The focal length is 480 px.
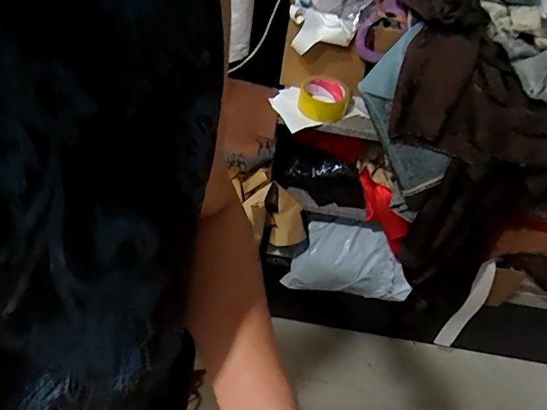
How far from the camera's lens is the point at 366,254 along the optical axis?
1212mm

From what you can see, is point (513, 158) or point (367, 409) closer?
point (513, 158)

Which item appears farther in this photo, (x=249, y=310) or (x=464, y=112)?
(x=464, y=112)

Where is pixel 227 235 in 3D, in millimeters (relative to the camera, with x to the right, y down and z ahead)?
(-39, 26, 403)

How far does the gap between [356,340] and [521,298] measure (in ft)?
1.622

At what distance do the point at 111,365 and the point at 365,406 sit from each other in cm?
136.7

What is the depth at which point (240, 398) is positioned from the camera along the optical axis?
36.0 centimetres

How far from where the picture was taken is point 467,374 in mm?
1604

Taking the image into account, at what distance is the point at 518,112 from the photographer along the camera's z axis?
0.873 m

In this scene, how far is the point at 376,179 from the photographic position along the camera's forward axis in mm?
1114

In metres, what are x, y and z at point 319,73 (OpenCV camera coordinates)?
(0.092, -0.268, 0.982)

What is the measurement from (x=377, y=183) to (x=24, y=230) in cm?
98.9

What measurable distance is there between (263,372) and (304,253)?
2.827 feet

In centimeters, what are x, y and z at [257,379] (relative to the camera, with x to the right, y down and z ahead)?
(-1.2, 13.3, 35.8)

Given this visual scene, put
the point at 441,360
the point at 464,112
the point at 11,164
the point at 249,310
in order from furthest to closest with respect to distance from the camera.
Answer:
the point at 441,360, the point at 464,112, the point at 249,310, the point at 11,164

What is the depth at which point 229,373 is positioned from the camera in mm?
370

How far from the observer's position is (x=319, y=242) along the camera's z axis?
1214mm

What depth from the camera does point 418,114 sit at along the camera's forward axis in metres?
0.908

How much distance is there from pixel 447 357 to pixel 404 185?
885 millimetres

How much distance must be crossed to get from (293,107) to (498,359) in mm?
1151

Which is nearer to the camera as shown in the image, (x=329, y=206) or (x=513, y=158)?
(x=513, y=158)

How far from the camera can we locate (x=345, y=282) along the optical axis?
1.244m

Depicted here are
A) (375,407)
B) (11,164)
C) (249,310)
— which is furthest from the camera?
(375,407)
